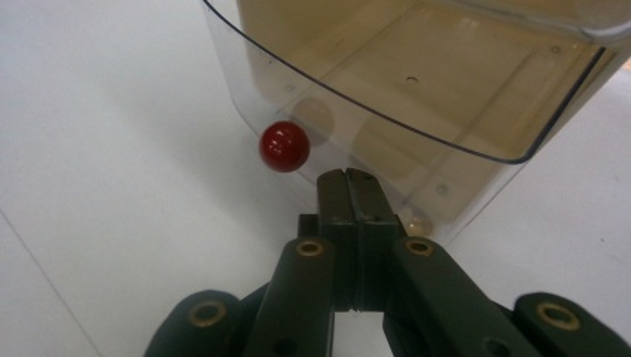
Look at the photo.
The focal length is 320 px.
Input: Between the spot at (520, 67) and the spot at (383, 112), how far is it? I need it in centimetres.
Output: 8.5 cm
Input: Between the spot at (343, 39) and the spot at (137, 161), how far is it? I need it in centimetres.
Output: 13.5 cm
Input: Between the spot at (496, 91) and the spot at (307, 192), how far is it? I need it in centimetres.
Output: 11.1 cm
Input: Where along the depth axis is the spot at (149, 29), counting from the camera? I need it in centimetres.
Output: 23.6 cm
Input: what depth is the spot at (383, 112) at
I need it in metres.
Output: 0.161 m
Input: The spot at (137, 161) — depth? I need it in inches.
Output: 6.8 in
